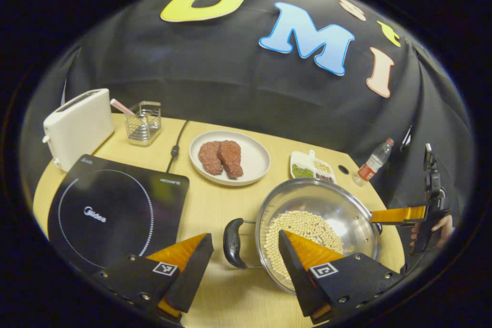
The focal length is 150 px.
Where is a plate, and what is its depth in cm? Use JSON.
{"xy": [255, 159], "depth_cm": 42.9}
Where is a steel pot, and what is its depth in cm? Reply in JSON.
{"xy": [337, 208], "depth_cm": 30.1}
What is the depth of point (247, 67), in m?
0.43
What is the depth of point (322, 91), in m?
0.51
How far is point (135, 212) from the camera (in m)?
0.17
